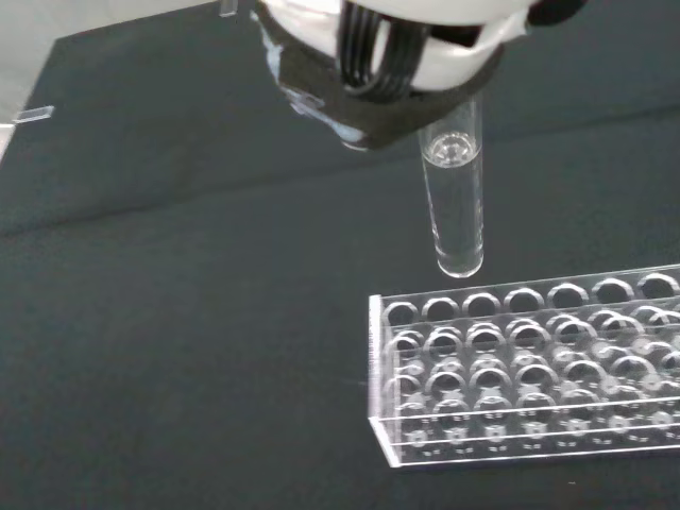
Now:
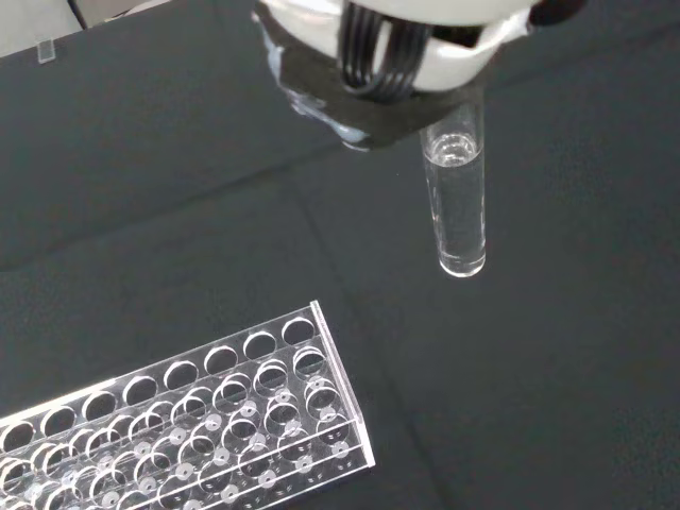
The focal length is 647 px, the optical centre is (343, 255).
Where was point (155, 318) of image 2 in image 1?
[577, 246]
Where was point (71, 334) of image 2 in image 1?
[490, 243]
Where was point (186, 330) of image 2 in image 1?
[613, 266]
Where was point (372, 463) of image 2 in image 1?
out of view
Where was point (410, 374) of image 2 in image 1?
out of view
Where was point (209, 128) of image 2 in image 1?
[632, 64]
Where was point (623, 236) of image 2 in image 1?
out of view
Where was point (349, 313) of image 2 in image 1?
out of view
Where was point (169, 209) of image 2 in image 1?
[588, 141]
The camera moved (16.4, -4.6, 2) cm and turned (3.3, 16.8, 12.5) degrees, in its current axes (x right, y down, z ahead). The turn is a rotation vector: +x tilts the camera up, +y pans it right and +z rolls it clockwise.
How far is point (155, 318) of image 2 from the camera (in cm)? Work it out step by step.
In image 1: (577, 246)
Lens distortion: small
With the camera's turn undone = (577, 246) rotated by (-3.3, -16.8, -12.5) degrees = (376, 255)
Parallax in x = 376 - 155 = 221 px
Pixels from centre = 376 - 343 = 33 px
Depth = (focal length * move right - pixels from centre * move ahead) / parallax = (647 * 16.4 - 33 * 2) / 221 = (10610.8 - 66) / 221 = 10544.8 / 221 = 47.7 cm
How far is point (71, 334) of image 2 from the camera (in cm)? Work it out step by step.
In image 1: (490, 243)
Lens distortion: small
With the camera's turn undone = (490, 243) rotated by (-3.3, -16.8, -12.5) degrees = (297, 270)
Parallax in x = 297 - 71 = 226 px
Pixels from centre = 297 - 343 = -46 px
Depth = (focal length * move right - pixels from centre * move ahead) / parallax = (647 * 16.4 - (-46) * 2) / 226 = (10610.8 - (-92)) / 226 = 10702.8 / 226 = 47.4 cm
